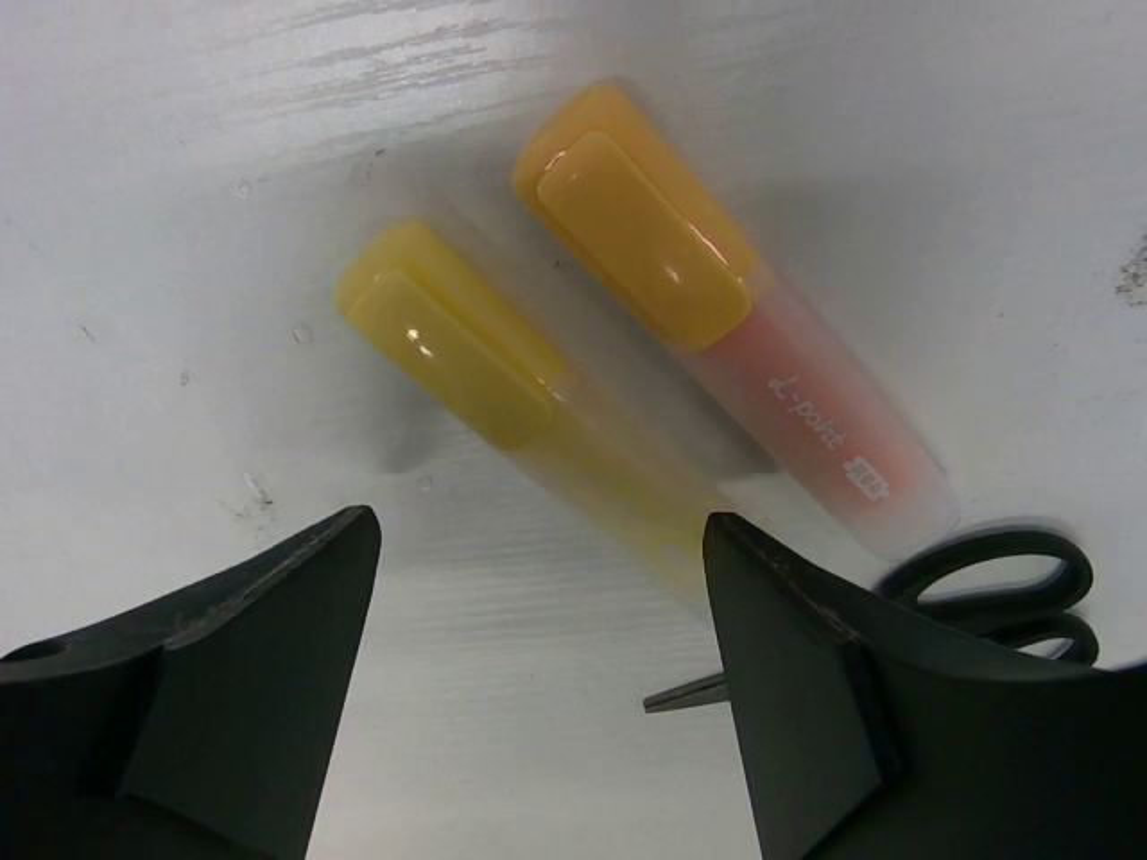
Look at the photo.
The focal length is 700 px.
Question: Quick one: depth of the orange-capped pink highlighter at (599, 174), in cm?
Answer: 11 centimeters

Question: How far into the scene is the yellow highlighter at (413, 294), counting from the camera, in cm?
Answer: 12 centimeters

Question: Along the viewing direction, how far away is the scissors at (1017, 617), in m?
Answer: 0.17 meters

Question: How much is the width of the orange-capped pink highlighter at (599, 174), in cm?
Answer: 2 centimeters

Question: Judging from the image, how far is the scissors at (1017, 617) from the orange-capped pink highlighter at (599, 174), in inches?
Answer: 6 inches

